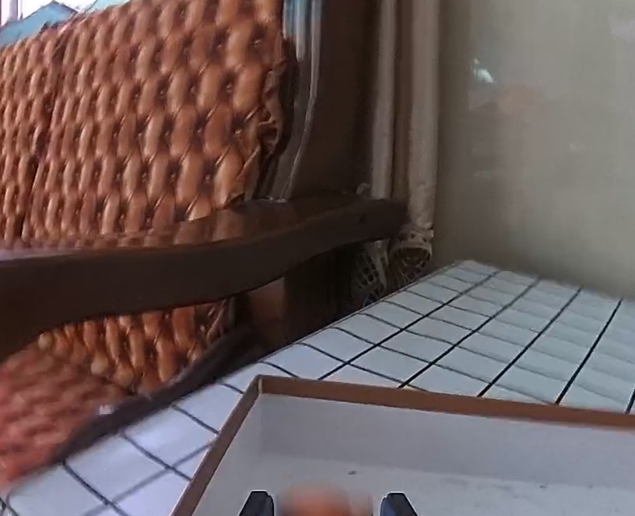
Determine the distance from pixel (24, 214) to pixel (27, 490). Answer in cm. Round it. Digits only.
73
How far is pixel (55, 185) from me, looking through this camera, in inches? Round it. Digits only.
32
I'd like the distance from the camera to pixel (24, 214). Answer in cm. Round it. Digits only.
88
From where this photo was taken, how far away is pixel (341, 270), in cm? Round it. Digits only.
65
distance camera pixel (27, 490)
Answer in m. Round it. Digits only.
0.25
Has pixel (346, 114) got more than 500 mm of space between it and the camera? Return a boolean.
True
